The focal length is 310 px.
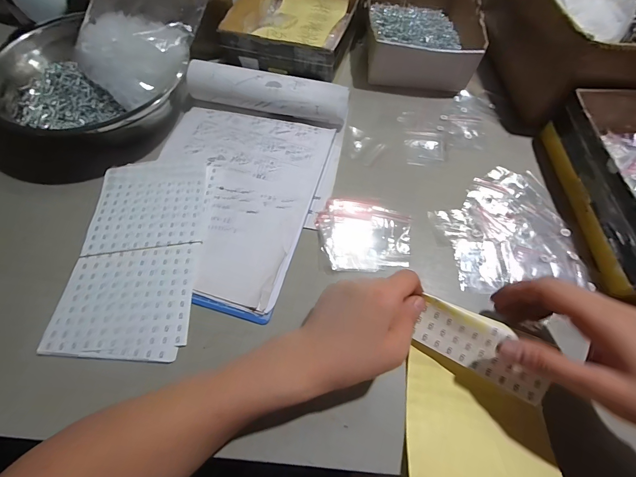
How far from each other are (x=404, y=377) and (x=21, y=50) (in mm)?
612

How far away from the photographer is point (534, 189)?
400 millimetres

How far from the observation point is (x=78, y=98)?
38.7cm

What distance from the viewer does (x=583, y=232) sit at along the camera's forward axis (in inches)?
14.64

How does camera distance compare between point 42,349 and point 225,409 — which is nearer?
point 225,409

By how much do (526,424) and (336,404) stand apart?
0.168 metres

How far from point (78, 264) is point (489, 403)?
43.4 cm

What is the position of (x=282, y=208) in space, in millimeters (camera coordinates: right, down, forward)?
(-43, -35, 372)

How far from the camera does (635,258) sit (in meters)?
0.315

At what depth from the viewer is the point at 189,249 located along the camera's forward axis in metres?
0.340

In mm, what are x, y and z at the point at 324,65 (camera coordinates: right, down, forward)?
(9, -238, 426)

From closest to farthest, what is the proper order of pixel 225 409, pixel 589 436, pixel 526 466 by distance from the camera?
pixel 225 409 < pixel 526 466 < pixel 589 436

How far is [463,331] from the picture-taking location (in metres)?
0.284

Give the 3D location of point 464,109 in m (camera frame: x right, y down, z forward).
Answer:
(0.223, -0.196, 0.474)

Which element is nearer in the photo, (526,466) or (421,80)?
(526,466)

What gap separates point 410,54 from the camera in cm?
46.3

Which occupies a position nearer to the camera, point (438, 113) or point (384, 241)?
point (384, 241)

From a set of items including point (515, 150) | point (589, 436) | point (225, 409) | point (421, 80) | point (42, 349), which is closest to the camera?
point (225, 409)

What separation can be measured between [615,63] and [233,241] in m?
0.492

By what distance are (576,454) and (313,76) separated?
552 millimetres

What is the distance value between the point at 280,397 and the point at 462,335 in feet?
0.559

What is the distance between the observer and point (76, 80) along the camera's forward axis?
39.0 centimetres

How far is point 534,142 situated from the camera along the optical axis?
0.446 m
